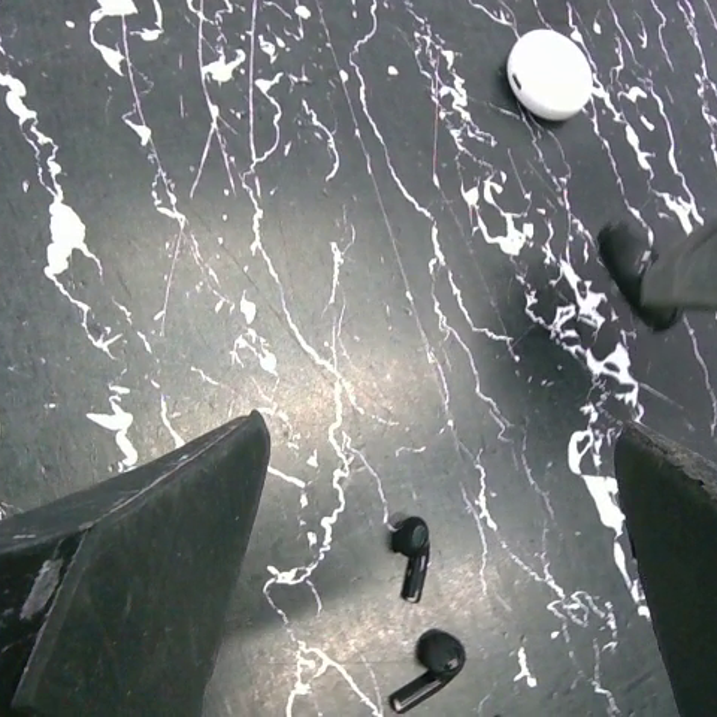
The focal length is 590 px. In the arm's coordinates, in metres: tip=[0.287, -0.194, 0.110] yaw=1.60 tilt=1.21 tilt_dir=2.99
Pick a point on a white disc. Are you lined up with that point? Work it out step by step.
White disc: at (550, 73)
Spot straight below the gripper: (339, 474)
Gap right in the image ≈ 0.096 m
Gap up in the image ≈ 0.215 m
Image right, in the arm's axes = (cos(yaw), sin(yaw)) = (cos(1.60), sin(1.60)) = (-0.029, 1.000)
Image up, in the arm's axes = (-sin(yaw), cos(yaw)) = (-1.000, -0.029)
Move = gap right × image right + gap up × image up = 0.096 × (-0.029, 1.000) + 0.215 × (-1.000, -0.029) = (-0.218, 0.090) m
Target = tip + move = (0.287, -0.194) + (-0.218, 0.090) = (0.069, -0.104) m
Length of the move = √((-0.218)² + 0.090²) = 0.236 m
Lined up (within 0.02 m)? 0.236 ≥ 0.02, so no
